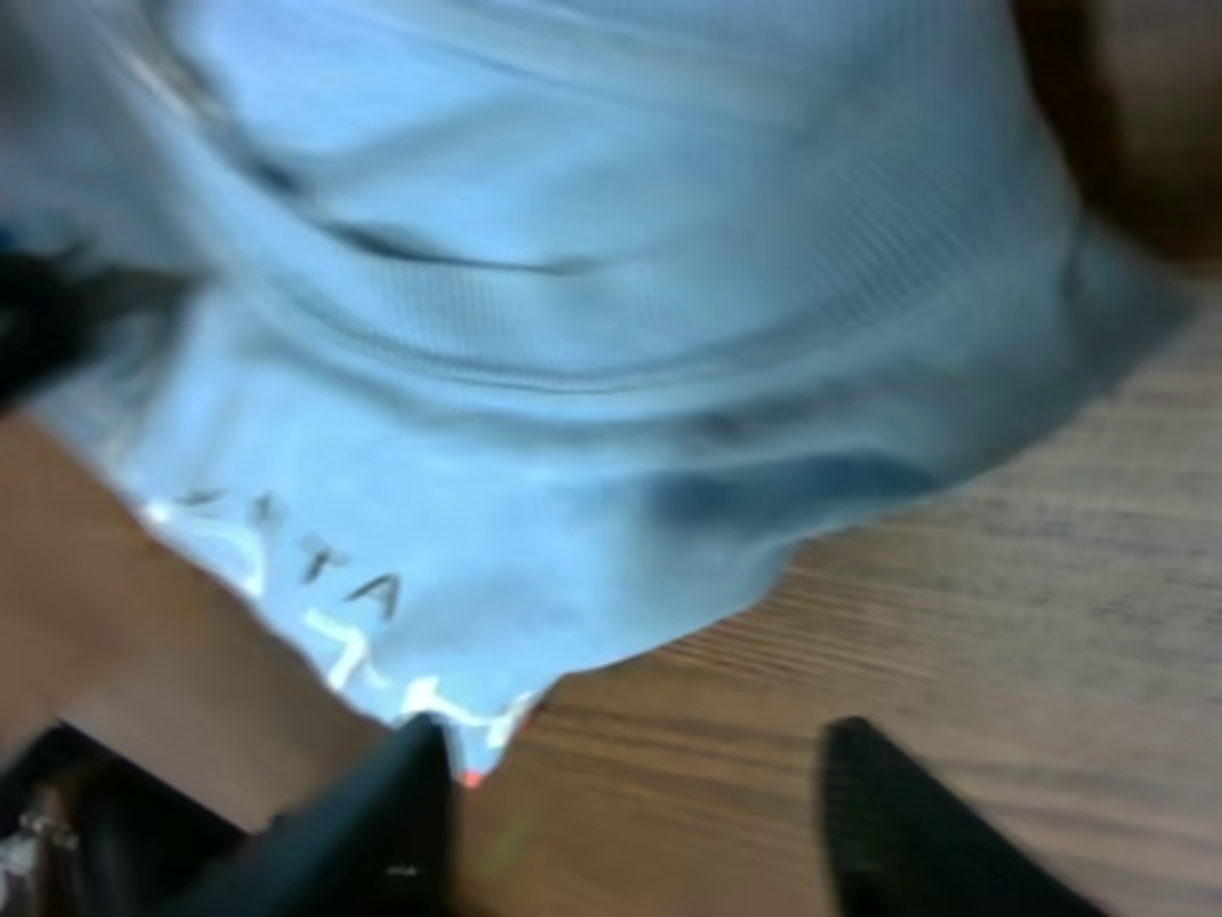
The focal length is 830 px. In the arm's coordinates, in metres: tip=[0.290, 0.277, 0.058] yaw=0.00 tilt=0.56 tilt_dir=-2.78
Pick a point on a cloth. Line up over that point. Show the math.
Cloth: at (655, 266)
Spot straight below the gripper: (800, 515)
Gap right in the image ≈ -0.026 m
Gap up in the image ≈ 0.037 m
Image right, in the arm's axes = (cos(yaw), sin(yaw)) = (cos(0.00), sin(0.00)) = (1.000, 0.000)
Image up, in the arm's axes = (-sin(yaw), cos(yaw)) = (0.000, 1.000)
Move = gap right × image right + gap up × image up = -0.026 × (1.000, 0.000) + 0.037 × (0.000, 1.000) = (-0.026, 0.037) m
Goal = tip + move = (0.290, 0.277) + (-0.026, 0.037) = (0.264, 0.314) m
Length of the move = √((-0.026)² + 0.037²) = 0.045 m
Already lined up (within 0.02 m)? 0.045 ≥ 0.02, so no
